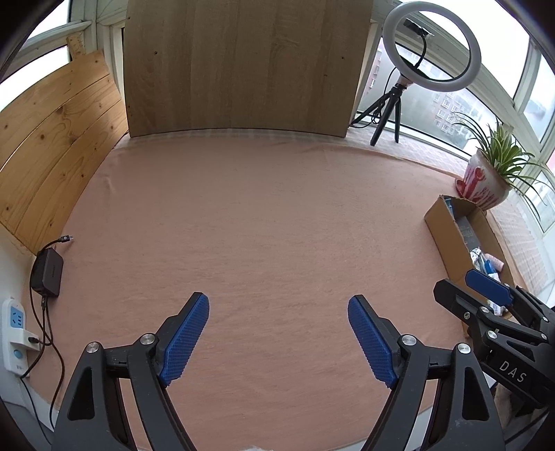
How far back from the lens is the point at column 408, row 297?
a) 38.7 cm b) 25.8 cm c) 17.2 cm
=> b
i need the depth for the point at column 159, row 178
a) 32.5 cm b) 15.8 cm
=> a
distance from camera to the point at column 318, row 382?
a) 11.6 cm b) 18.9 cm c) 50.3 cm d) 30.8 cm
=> b
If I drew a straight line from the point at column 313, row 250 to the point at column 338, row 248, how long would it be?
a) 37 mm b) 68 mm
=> a
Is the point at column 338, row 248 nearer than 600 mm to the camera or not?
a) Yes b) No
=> a
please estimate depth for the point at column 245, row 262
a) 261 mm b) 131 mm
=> a
